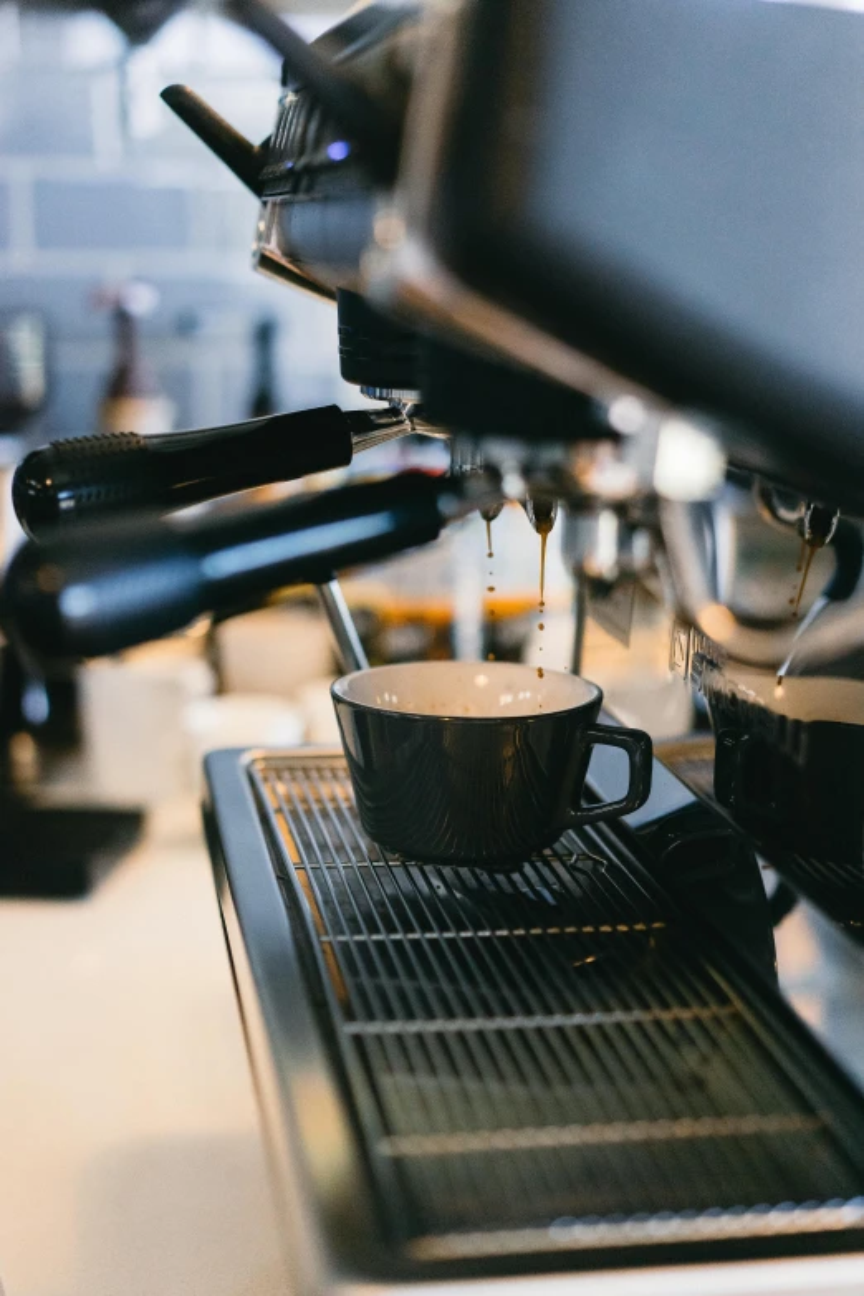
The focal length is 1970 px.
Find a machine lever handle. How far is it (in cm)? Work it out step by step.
Pixel: (204, 563)
Opposite edges: (5, 613), (452, 500)
Size in pixels = √((452 − 5)² + (613 − 500)²) = 461 px
Physical size ≈ 12.9 cm
Distance from the camera = focal length × physical size ÷ size in pixels = 1970 × 12.9 ÷ 461 = 55.1 cm
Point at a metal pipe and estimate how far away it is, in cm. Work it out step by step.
Pixel: (343, 626)
Opposite edges: (326, 583), (358, 669)
Size in pixels = √((358 − 326)² + (669 − 583)²) = 92 px
Physical size ≈ 3.8 cm
Distance from the camera = focal length × physical size ÷ size in pixels = 1970 × 3.8 ÷ 92 = 81.4 cm
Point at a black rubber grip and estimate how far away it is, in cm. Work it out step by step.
Pixel: (174, 465)
Opposite edges: (12, 495), (350, 436)
Size in pixels = √((350 − 12)² + (495 − 436)²) = 343 px
Physical size ≈ 10.9 cm
Distance from the camera = focal length × physical size ÷ size in pixels = 1970 × 10.9 ÷ 343 = 62.6 cm
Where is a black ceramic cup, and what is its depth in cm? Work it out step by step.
Pixel: (477, 758)
Opposite edges: (345, 748), (649, 772)
Size in pixels = √((649 − 345)² + (772 − 748)²) = 305 px
Physical size ≈ 10.2 cm
Distance from the camera = focal length × physical size ÷ size in pixels = 1970 × 10.2 ÷ 305 = 65.9 cm
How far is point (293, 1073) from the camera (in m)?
0.543
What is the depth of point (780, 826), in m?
0.672
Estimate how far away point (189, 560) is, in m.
0.553
